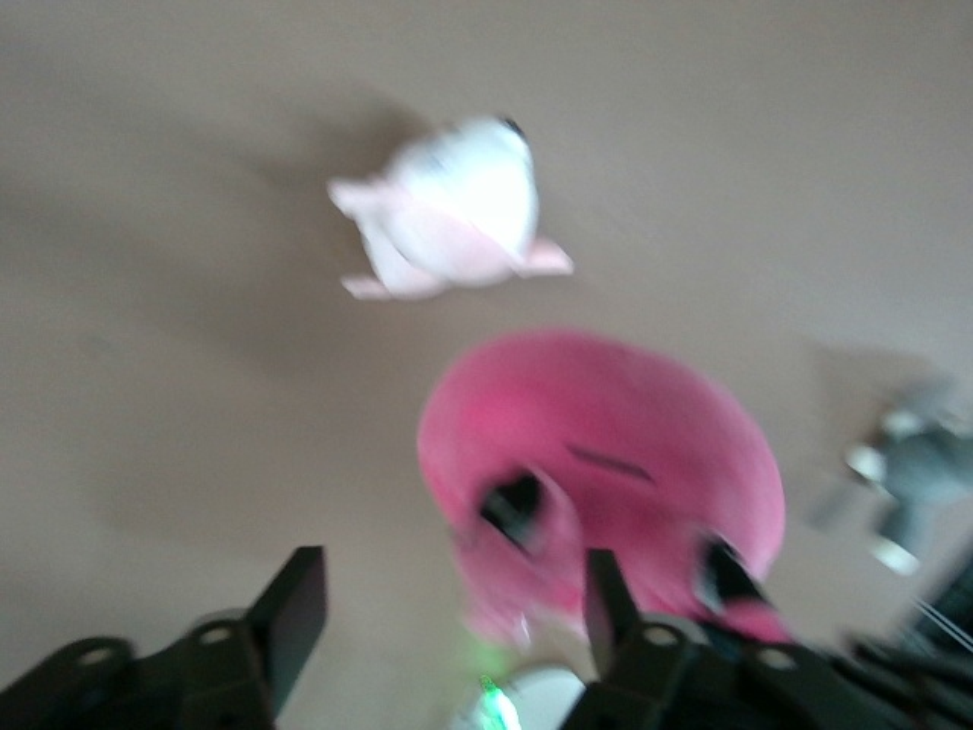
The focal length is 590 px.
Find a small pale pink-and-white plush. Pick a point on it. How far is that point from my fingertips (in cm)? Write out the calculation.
Where the fingertips would meet: at (454, 594), depth ≈ 16.4 cm
Small pale pink-and-white plush: at (447, 219), depth ≈ 37.1 cm
Forward = object depth − fingertip depth = 37.1 − 16.4 = 20.7 cm
Right of the fingertips ≈ -1.7 cm
Down from the fingertips ≈ -15.8 cm
Straight-line distance = √(forward² + right² + down²) = √(20.7² + (-1.7)² + (-15.8)²) = 26.1 cm
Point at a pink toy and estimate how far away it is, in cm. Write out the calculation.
Position in the image: (569, 441)
Edge pixels: (429, 487), (780, 485)
Size in pixels = √((780 − 429)² + (487 − 485)²) = 351 px
Physical size ≈ 15.6 cm
Depth = focal length × physical size / size in pixels = 590 × 15.6 / 351 = 26.2 cm
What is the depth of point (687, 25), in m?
0.527
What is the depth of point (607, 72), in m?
0.522
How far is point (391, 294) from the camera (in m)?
0.545
